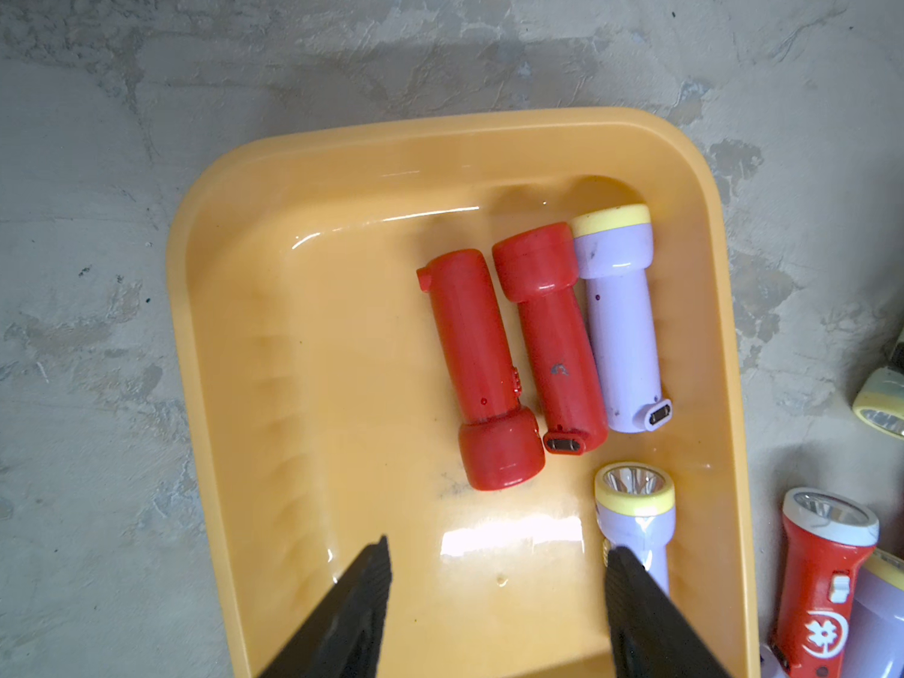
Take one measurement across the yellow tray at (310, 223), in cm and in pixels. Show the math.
Physical size: about 25.1 cm
Edges: (192, 440), (740, 395)
Apparent size = sqrt((740 - 192)^2 + (440 - 395)^2) = 550 px
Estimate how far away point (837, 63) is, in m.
0.27
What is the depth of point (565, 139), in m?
0.19
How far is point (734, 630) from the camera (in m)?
0.22
